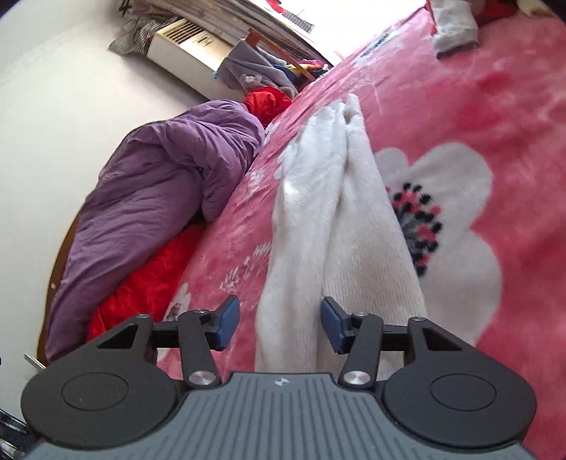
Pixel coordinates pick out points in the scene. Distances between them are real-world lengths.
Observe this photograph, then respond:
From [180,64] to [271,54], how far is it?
0.825 meters

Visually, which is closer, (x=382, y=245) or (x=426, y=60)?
(x=382, y=245)

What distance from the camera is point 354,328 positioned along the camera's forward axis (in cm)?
9.6

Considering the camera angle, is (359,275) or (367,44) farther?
(367,44)

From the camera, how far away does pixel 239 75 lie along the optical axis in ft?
4.108

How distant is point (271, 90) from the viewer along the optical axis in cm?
104.0

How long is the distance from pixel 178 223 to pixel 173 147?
0.831 ft

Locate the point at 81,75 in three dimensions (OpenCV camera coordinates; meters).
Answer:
(-1.490, -1.232, 1.253)

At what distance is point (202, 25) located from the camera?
1583 millimetres

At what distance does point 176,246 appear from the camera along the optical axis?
0.762m

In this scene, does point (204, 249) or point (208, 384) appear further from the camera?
point (204, 249)

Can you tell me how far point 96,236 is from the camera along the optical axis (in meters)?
0.683

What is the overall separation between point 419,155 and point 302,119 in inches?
21.07

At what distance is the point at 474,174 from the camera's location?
0.518 feet

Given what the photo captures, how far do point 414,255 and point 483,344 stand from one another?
8.9 centimetres

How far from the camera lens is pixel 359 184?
23.3 cm

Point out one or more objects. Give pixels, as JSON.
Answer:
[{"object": "white garment", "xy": [318, 212]}]

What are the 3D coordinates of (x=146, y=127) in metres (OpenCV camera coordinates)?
(-0.462, -0.386, 0.770)
